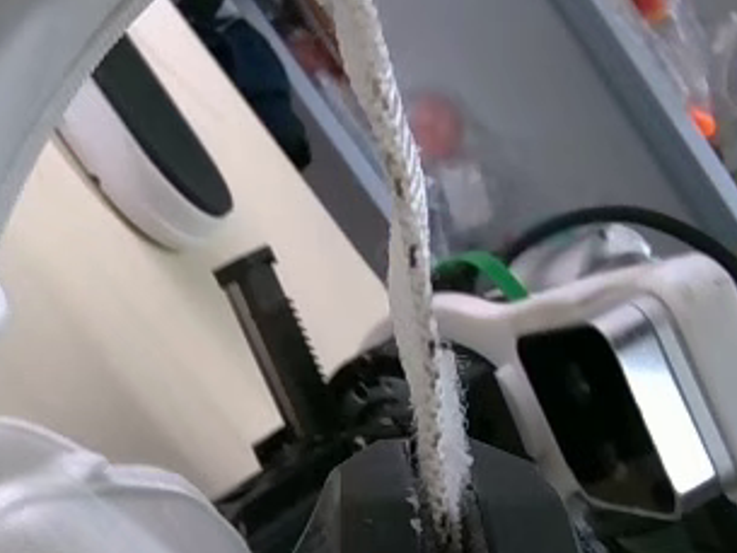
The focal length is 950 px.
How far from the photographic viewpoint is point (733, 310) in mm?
167

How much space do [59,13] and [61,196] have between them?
0.968 ft

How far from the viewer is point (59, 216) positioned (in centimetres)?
33.6

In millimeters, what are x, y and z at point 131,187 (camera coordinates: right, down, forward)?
(-93, -34, 379)

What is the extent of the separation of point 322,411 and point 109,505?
87 millimetres

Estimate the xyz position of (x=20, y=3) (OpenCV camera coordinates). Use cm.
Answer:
(-2.3, -1.8, 6.4)

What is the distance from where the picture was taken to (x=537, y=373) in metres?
0.193

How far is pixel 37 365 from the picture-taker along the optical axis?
0.256 meters

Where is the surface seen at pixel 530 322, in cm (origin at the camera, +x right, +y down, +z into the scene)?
(3.2, 1.0, 19.3)

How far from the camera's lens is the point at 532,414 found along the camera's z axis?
0.651ft

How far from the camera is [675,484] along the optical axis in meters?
0.162

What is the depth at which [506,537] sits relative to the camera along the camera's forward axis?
2.80 inches

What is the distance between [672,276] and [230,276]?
0.102 metres

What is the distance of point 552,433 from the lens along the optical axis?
19.5 cm

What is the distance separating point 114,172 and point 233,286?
0.567 ft

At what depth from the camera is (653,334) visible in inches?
6.45
